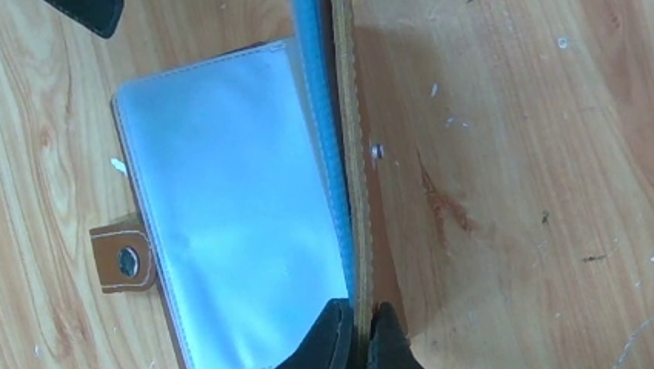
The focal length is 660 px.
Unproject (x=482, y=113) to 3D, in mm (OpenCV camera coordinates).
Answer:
(48, -22, 200)

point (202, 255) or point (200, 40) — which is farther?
point (200, 40)

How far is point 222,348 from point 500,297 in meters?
0.084

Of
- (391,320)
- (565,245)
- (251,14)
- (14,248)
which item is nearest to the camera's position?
(391,320)

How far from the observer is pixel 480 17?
201mm

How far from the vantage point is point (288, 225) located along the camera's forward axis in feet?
0.645

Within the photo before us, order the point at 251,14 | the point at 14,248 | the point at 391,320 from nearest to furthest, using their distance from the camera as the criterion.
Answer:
the point at 391,320 → the point at 251,14 → the point at 14,248

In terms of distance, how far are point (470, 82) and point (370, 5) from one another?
40 mm

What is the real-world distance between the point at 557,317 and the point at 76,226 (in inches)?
6.53

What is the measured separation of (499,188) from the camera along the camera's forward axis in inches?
7.78

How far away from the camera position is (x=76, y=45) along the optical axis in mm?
242

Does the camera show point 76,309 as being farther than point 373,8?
Yes

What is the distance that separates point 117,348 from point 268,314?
0.072 metres

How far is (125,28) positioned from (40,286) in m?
0.096

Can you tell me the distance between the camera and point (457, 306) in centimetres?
20.0

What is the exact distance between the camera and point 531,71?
0.196 meters

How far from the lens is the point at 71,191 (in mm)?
241

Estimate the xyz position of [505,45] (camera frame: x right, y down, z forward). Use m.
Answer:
(0.054, -0.042, 0.198)

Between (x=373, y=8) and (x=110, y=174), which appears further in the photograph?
(x=110, y=174)

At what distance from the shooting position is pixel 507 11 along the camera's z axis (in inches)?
7.81

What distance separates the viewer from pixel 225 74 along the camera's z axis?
7.97 inches

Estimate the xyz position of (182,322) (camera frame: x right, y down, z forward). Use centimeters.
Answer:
(-4.2, 4.1, 19.6)

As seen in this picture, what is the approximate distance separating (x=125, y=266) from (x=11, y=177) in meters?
0.070
